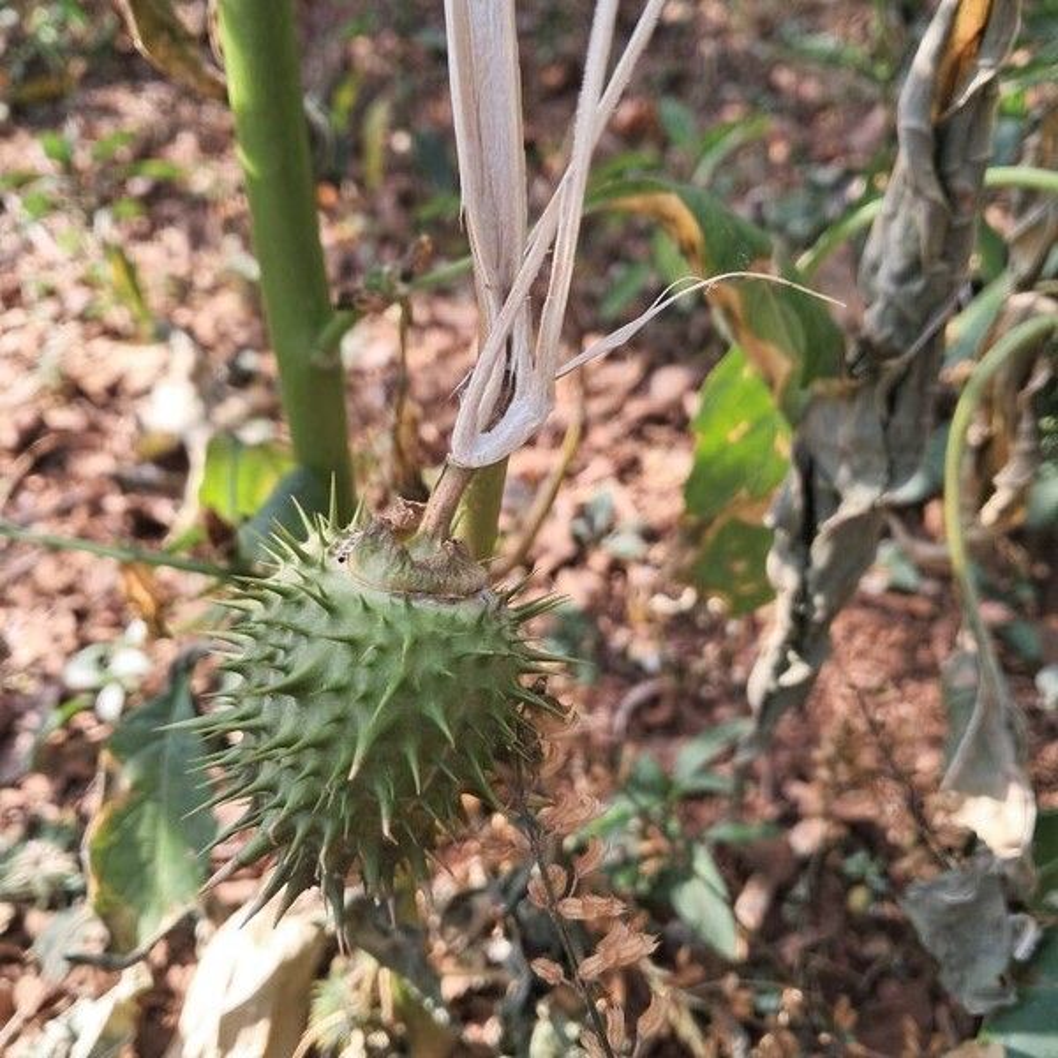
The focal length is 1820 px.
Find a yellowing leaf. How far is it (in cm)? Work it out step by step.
Pixel: (743, 302)
Endpoints: (649, 180), (824, 378)
Span in pixels = sqrt((824 - 649)**2 + (378 - 180)**2) = 264 px
Actual span ~ 4.0 cm
Depth = focal length * actual span / span in pixels = 1820 * 4.0 / 264 = 27.6 cm
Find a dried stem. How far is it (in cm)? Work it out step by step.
Pixel: (545, 494)
Endpoints: (505, 575), (579, 376)
Span in pixels = sqrt((579 - 505)**2 + (575 - 376)**2) = 212 px
Actual span ~ 3.7 cm
Depth = focal length * actual span / span in pixels = 1820 * 3.7 / 212 = 31.8 cm
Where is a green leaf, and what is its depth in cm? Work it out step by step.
Pixel: (150, 820)
Endpoints: (133, 947), (178, 662)
Span in pixels = sqrt((178 - 133)**2 + (947 - 662)**2) = 289 px
Actual span ~ 4.8 cm
Depth = focal length * actual span / span in pixels = 1820 * 4.8 / 289 = 30.2 cm
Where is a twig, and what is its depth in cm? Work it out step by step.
Pixel: (558, 917)
Endpoints: (515, 766), (607, 1055)
Span in pixels = sqrt((607 - 515)**2 + (1055 - 766)**2) = 303 px
Actual span ~ 4.0 cm
Depth = focal length * actual span / span in pixels = 1820 * 4.0 / 303 = 24.0 cm
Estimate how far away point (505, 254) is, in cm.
21.6
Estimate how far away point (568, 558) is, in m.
0.40
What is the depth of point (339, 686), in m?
0.22
